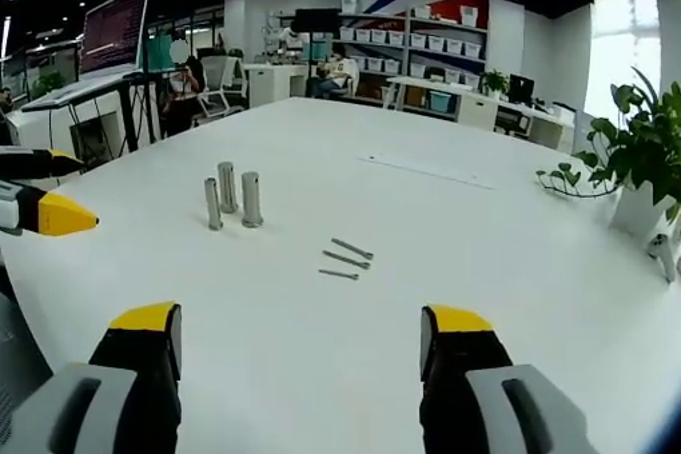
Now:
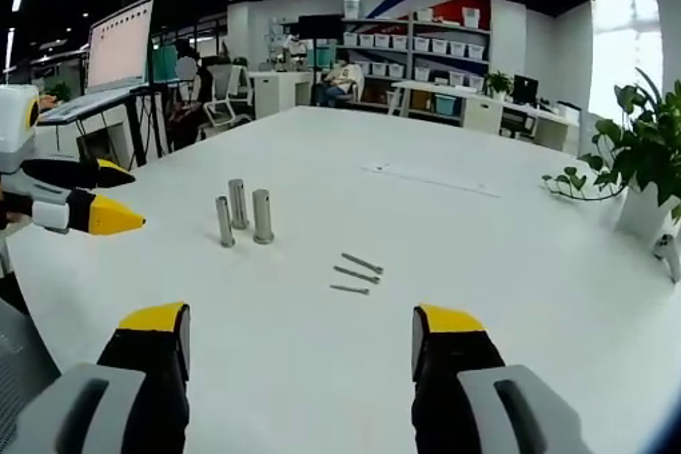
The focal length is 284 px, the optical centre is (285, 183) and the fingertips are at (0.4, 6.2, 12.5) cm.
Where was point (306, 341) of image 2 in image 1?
[295, 326]
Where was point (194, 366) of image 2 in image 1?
[184, 365]
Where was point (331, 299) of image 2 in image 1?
[321, 284]
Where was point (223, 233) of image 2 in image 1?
[212, 215]
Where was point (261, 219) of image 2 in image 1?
[249, 202]
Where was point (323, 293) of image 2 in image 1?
[313, 278]
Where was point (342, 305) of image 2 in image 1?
[333, 291]
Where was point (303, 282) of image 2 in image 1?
[292, 267]
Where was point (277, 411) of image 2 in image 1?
[267, 401]
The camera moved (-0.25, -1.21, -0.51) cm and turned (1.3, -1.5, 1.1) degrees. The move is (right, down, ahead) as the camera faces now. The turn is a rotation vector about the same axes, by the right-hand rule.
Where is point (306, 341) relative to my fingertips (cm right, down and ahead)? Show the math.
In image 1: (295, 326)
Lens distortion: too large to triangulate
Estimated depth ~ 21.3 cm
Right of the camera ~ 1.8 cm
Down from the camera ~ 13.3 cm
Offset = (right, down, depth) - fingertips = (1.8, 13.3, 21.3) - (0.4, 6.2, 12.5) = (1.4, 7.1, 8.8) cm
If I closed now, would that point be between the fingertips? no
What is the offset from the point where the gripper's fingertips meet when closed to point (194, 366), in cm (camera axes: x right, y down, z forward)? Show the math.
In image 1: (184, 365)
Lens distortion: too large to triangulate
Estimated depth ~ 18.6 cm
Right of the camera ~ -7.4 cm
Down from the camera ~ 14.8 cm
Offset = (right, down, depth) - fingertips = (-7.4, 14.8, 18.6) - (0.4, 6.2, 12.5) = (-7.8, 8.6, 6.1) cm
If I closed now, would that point be between the fingertips? no
